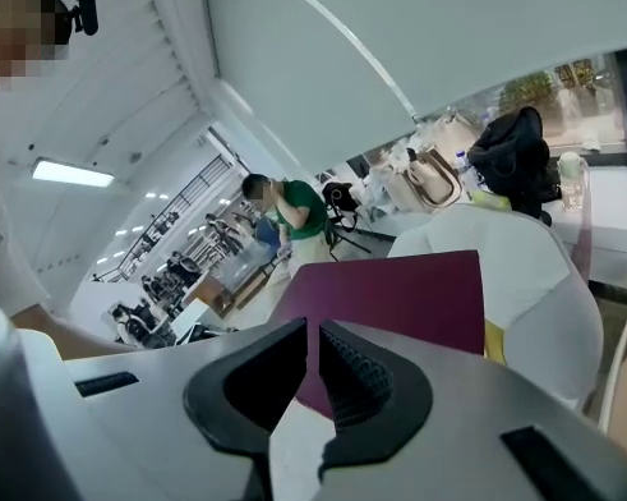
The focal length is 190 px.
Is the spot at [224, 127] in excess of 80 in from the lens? yes
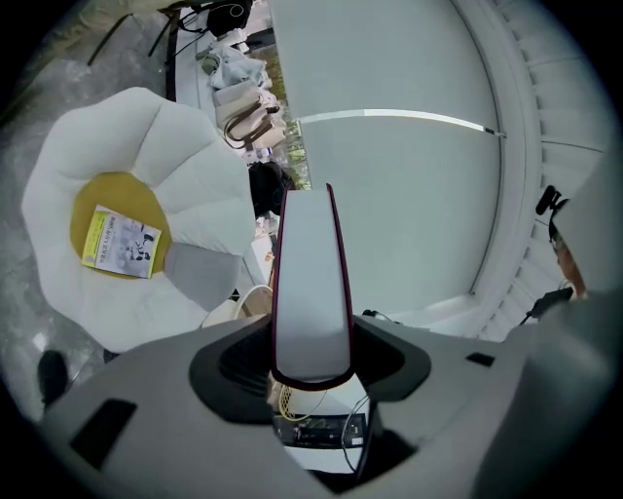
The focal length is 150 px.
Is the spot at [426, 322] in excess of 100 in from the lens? no
